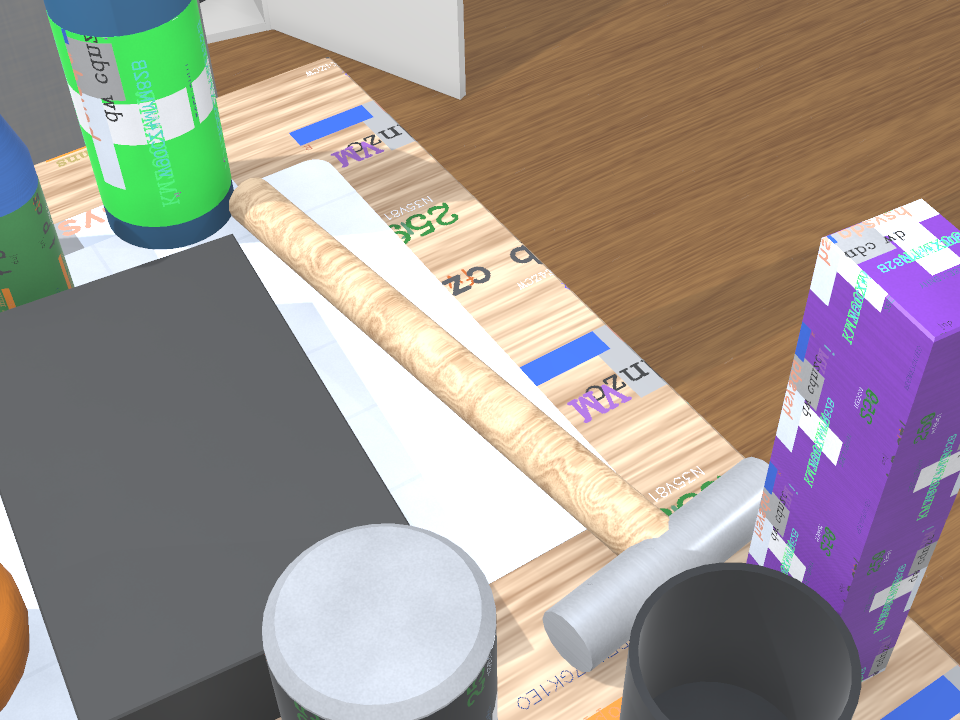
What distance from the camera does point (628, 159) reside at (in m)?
1.731

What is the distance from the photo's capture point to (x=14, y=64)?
921mm

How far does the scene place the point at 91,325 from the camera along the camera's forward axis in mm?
551

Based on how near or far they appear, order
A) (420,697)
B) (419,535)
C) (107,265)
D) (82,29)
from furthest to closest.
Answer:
(107,265) → (82,29) → (419,535) → (420,697)

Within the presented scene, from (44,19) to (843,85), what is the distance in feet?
4.084

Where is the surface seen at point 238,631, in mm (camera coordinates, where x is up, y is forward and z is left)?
(-93, 447, 83)

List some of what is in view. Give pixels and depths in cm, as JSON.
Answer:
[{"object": "box", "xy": [869, 425], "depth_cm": 37.3}]

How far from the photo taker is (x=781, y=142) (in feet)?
5.746

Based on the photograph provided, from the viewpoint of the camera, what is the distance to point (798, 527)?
43.1 cm

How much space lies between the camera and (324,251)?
61.2 cm

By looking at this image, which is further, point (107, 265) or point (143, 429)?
point (107, 265)

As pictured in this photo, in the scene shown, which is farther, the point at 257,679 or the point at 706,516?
the point at 706,516

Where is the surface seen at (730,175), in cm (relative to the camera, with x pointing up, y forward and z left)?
(24.2, 170.5, -32.8)

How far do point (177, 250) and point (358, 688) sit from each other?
0.357m

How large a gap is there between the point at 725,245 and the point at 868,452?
125.9 centimetres

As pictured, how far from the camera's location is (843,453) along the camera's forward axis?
1.280 ft

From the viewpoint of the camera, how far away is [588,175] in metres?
1.709

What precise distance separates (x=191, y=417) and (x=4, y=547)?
0.097 meters
